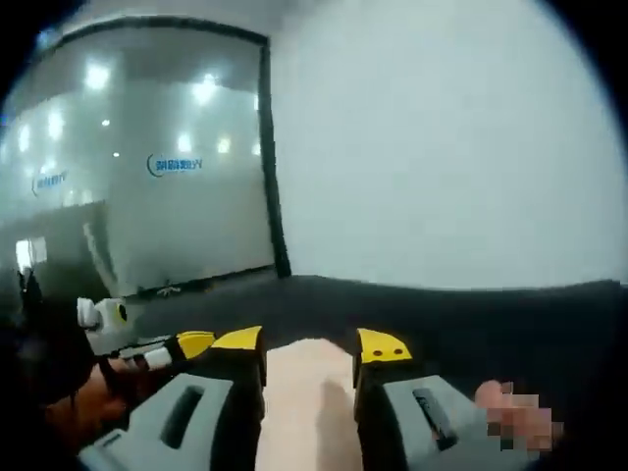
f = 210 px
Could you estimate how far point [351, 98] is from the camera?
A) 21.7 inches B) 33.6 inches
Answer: A
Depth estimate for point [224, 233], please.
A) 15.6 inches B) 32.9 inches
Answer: B
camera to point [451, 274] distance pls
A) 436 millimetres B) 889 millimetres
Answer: A
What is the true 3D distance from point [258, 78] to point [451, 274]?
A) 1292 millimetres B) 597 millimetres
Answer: A
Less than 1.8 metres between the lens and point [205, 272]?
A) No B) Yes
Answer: B
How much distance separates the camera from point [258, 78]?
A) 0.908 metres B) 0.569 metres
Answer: A
